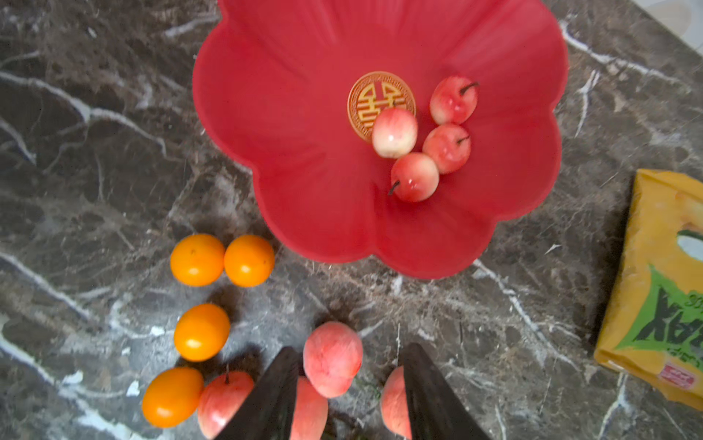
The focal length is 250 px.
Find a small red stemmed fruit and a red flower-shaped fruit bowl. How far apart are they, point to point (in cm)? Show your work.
Small red stemmed fruit: at (413, 171), depth: about 17.9 cm
Red flower-shaped fruit bowl: at (282, 96), depth: about 18.8 cm
Gap in the image plane: about 11.3 cm
Depth gap = 18.8 - 17.9 = 0.9 cm
Total distance = sqrt(gap in the image plane^2 + depth gap^2) = sqrt(11.3^2 + 0.9^2) = 11.3 cm
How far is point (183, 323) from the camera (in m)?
0.159
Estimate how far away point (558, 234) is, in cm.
23.0
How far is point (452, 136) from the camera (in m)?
0.184
